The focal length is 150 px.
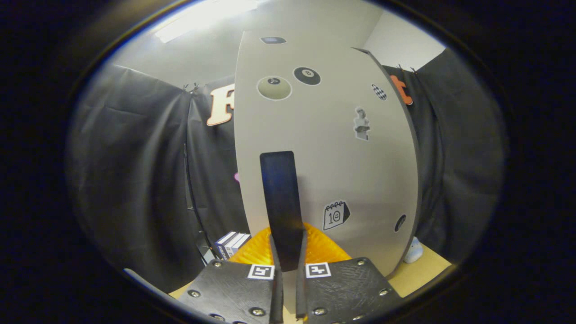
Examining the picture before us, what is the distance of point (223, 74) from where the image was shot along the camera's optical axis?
870mm

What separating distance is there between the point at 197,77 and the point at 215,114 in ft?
2.12

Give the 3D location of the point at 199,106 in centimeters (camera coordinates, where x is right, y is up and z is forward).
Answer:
(-67.5, 50.8, 83.2)

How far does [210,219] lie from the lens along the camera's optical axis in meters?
0.75

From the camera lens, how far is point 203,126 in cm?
81.0

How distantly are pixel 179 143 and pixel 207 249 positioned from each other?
83.6cm

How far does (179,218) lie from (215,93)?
98.2cm

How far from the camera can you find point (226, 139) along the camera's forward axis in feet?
2.62

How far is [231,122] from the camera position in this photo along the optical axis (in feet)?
2.66

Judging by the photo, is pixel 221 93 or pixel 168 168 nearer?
pixel 168 168

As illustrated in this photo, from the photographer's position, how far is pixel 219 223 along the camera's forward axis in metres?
0.75

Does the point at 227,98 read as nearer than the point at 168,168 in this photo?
No

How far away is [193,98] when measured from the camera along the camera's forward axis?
843mm

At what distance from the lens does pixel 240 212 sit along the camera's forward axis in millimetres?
755

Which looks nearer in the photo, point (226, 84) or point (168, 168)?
point (168, 168)

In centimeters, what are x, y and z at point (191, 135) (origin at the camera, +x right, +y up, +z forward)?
(-66.6, 24.6, 80.0)

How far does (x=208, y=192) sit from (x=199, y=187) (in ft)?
0.24
